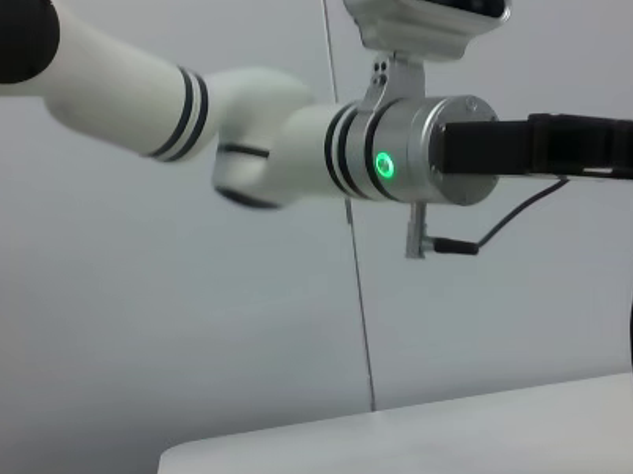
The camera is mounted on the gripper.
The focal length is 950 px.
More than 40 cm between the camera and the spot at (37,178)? yes
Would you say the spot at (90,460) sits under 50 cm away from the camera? no
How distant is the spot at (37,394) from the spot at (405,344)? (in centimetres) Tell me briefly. Approximately 31.6 cm.
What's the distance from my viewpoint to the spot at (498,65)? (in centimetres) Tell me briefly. About 82.4 cm.
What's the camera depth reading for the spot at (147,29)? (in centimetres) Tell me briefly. Roughly 78.5 cm.
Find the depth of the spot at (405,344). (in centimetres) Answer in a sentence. The camera is 84.6 cm from the spot at (405,344).
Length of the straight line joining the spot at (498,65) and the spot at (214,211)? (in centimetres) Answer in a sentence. They're about 27.7 cm apart.
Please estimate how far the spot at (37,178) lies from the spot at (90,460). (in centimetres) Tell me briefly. roughly 24.2 cm
